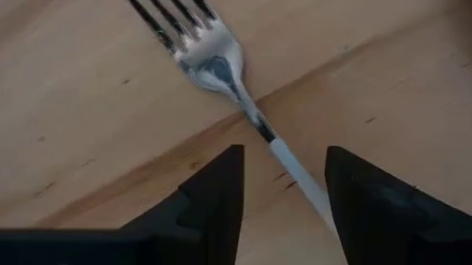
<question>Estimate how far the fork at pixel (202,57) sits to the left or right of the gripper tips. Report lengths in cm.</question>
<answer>Left: 3.0 cm.</answer>
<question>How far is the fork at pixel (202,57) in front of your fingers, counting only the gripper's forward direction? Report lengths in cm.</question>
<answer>Approximately 2.5 cm.</answer>
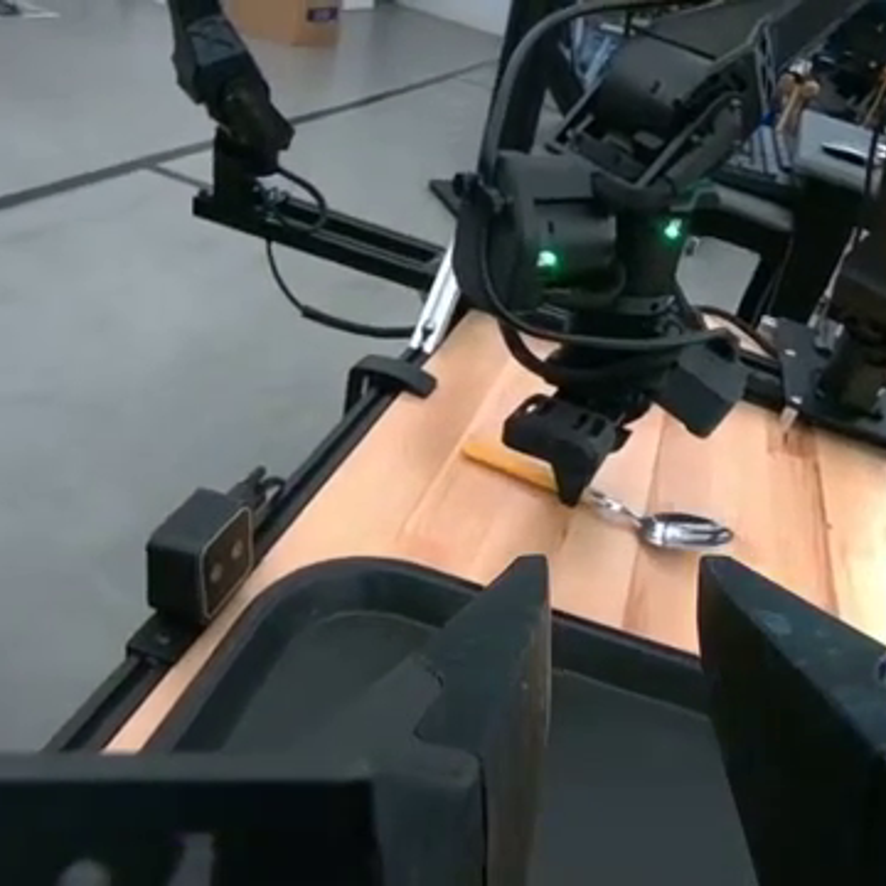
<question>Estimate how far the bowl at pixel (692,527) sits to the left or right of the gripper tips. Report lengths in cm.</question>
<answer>Right: 7.9 cm.</answer>
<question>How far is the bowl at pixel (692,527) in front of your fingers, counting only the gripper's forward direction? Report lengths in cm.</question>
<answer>Approximately 39.6 cm.</answer>
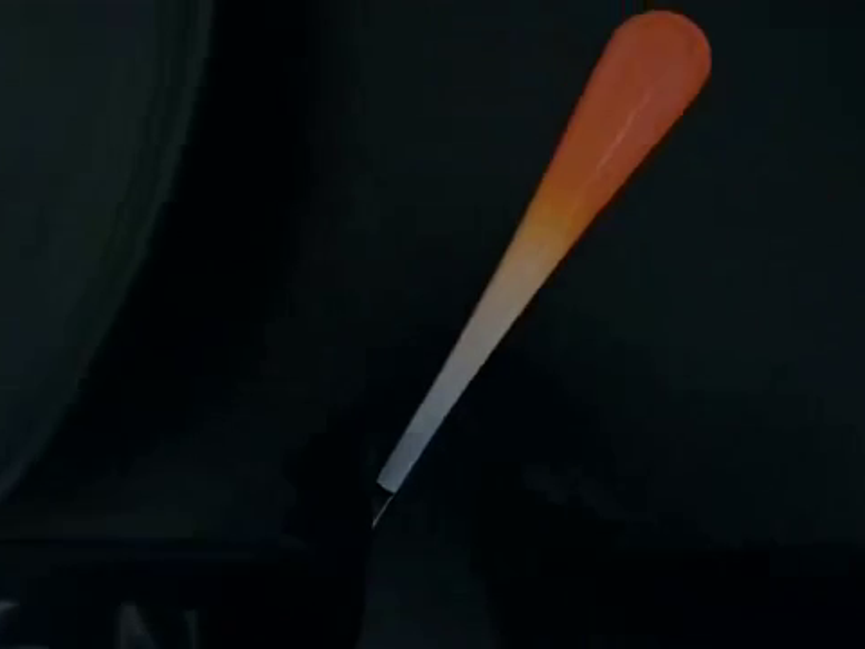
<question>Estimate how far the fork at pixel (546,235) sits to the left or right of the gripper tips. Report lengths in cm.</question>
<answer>Right: 1.9 cm.</answer>
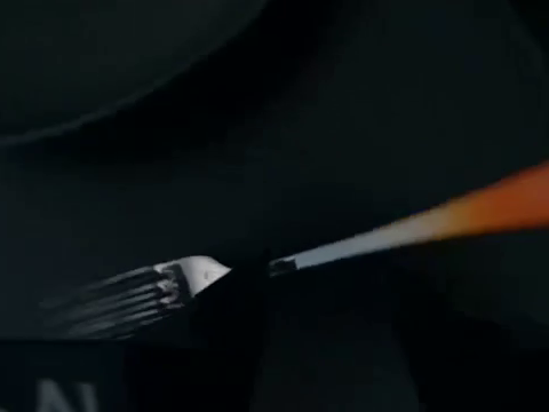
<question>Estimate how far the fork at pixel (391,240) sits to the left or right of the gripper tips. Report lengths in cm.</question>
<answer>Right: 1.9 cm.</answer>
